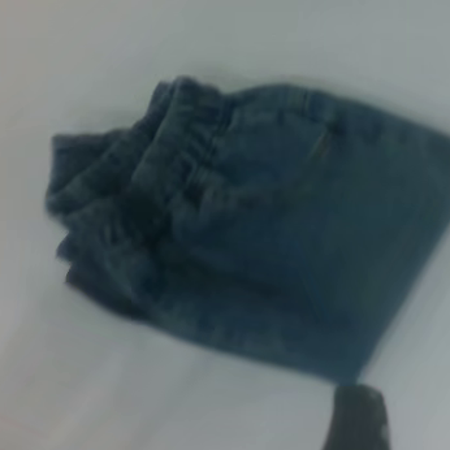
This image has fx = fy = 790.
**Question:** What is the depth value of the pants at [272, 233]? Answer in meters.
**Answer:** Close to 0.576 meters.

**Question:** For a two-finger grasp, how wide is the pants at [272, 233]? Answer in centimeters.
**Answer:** About 21.0 centimeters.

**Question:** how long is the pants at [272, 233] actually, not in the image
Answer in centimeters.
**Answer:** Somewhere around 30.1 centimeters.

